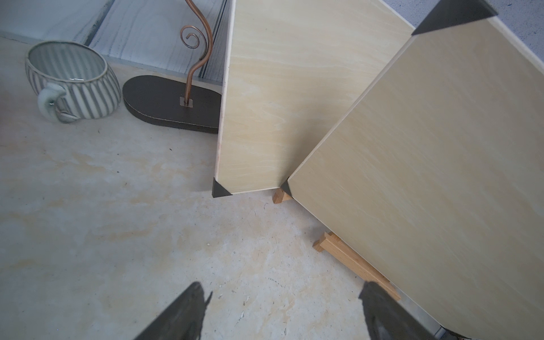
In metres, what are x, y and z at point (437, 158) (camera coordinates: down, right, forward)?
(-0.019, 0.150, 0.180)

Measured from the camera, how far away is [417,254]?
268 millimetres

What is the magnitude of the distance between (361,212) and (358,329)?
0.784 ft

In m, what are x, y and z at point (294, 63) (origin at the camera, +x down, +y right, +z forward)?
(-0.127, 0.018, 0.221)

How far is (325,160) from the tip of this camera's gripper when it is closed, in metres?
0.182

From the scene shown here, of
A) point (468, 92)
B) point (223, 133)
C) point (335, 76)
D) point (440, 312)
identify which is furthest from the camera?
point (440, 312)

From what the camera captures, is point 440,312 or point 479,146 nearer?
point 479,146

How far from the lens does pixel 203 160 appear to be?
37.7 cm

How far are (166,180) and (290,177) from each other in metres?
0.213

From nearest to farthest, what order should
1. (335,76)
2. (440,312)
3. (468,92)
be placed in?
1. (468,92)
2. (335,76)
3. (440,312)

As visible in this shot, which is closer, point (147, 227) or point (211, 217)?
point (147, 227)

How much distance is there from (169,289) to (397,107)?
1.111 ft

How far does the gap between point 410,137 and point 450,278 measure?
223 mm

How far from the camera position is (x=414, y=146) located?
7.21 inches

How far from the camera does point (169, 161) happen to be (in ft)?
1.127

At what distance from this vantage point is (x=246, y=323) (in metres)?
0.281

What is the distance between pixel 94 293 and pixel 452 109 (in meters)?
0.410

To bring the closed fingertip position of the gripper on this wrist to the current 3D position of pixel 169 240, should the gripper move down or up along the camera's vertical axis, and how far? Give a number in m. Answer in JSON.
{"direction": "down", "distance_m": 0.035}

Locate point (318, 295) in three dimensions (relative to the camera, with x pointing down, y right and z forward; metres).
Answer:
(0.201, 0.073, 0.353)

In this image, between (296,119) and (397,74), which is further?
(296,119)

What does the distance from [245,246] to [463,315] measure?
37.2cm

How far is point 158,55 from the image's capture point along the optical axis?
1.420ft

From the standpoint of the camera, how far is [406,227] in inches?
9.75

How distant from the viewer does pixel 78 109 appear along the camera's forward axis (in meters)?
0.285

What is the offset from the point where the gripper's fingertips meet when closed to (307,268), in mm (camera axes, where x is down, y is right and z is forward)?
(110, 56, 274)

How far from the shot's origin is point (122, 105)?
14.00 inches

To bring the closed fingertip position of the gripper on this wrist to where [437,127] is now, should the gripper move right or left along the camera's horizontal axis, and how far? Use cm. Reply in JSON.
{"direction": "right", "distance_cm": 13.9}
